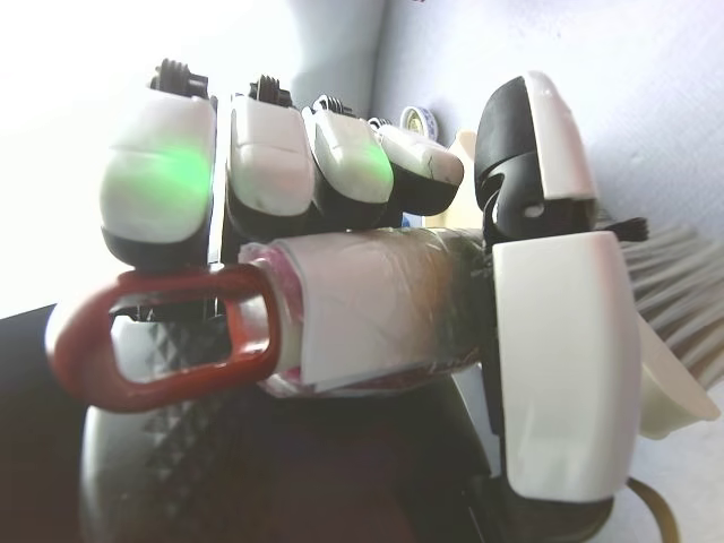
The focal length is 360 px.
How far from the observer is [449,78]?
277 mm

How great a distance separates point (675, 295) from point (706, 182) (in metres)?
0.059

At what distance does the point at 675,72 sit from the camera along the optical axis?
150mm

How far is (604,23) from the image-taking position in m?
0.169

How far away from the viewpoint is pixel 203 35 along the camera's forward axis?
27.3cm

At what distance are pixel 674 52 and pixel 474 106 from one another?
132 millimetres

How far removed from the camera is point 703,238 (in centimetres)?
16.2

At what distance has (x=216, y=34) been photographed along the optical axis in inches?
10.85

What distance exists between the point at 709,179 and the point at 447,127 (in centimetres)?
19.1

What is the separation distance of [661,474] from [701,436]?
50 mm

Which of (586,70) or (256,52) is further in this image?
(256,52)

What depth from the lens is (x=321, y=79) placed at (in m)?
0.343

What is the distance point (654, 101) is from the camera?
16.1cm

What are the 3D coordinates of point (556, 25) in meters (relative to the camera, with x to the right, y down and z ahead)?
(0.107, -0.148, 0.191)

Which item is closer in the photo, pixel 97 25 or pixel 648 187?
pixel 648 187

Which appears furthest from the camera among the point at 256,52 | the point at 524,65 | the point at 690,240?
the point at 256,52

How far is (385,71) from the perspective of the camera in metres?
0.353

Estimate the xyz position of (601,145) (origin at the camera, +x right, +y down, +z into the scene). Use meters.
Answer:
(0.130, -0.080, 0.191)

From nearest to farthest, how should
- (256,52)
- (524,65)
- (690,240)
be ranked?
1. (690,240)
2. (524,65)
3. (256,52)

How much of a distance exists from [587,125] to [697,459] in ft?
0.667

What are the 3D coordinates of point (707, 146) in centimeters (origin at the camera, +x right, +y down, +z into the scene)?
(15.1, -6.4, 14.8)

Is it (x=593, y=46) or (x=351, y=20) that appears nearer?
(x=593, y=46)

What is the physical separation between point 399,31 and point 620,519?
0.449 m
